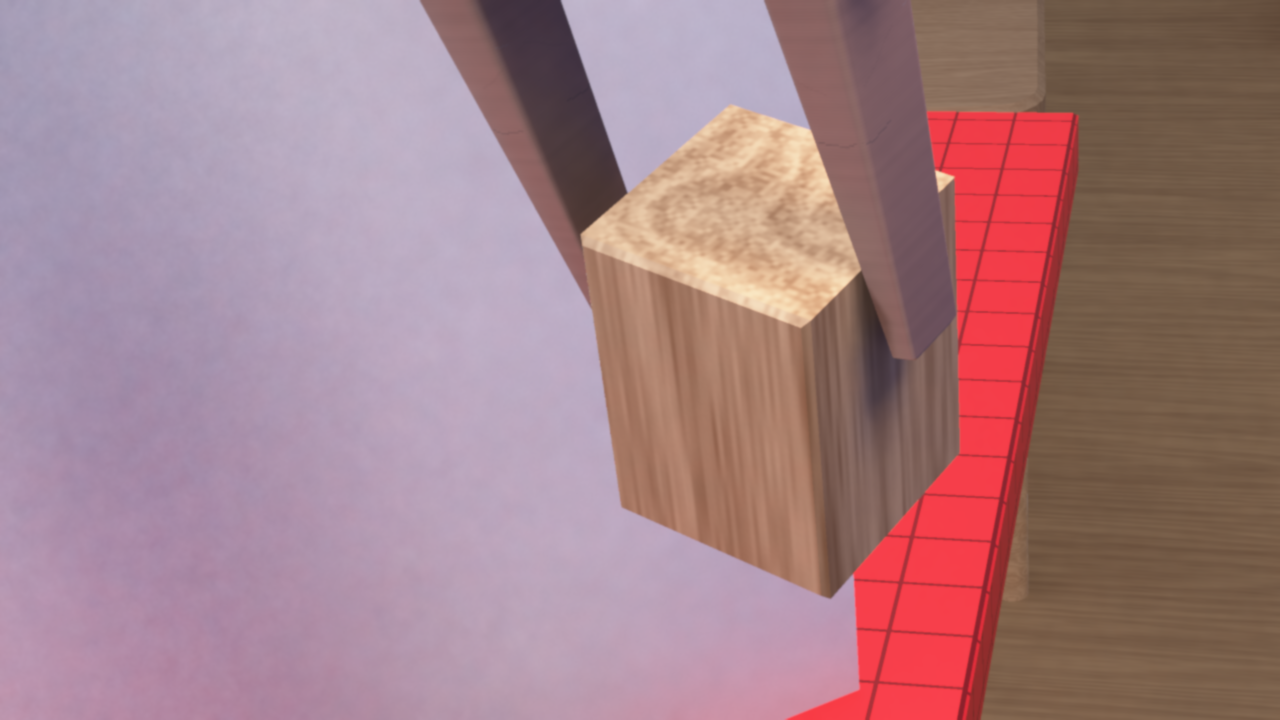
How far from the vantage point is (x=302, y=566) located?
0.552m

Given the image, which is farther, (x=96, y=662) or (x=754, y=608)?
(x=754, y=608)

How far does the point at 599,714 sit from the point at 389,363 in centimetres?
12.6

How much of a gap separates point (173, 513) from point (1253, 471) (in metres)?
1.758

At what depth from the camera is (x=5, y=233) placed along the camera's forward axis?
0.485 m

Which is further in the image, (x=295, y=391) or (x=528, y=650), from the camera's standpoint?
(x=528, y=650)

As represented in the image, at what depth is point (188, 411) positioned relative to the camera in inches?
20.52

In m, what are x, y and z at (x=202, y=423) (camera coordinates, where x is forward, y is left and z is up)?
(0.524, 0.098, -0.014)

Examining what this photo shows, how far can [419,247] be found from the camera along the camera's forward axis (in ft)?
1.746

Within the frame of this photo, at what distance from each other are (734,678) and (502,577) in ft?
0.276

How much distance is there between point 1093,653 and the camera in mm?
1932

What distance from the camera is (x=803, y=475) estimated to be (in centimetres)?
37.3

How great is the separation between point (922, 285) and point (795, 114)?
0.210m

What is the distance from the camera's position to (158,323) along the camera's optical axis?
0.509m

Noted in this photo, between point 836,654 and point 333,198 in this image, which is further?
point 836,654

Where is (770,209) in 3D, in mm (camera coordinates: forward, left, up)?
(374, -21, 24)

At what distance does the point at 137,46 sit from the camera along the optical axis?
0.482 meters
